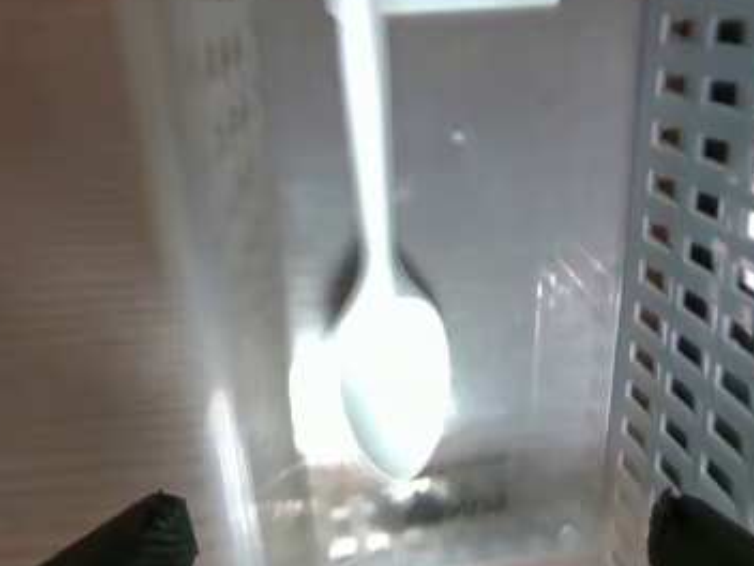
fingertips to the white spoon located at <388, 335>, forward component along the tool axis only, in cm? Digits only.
11.0
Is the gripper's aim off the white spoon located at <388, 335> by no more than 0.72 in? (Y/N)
N
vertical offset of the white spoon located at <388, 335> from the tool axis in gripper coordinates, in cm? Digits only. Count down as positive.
3.3
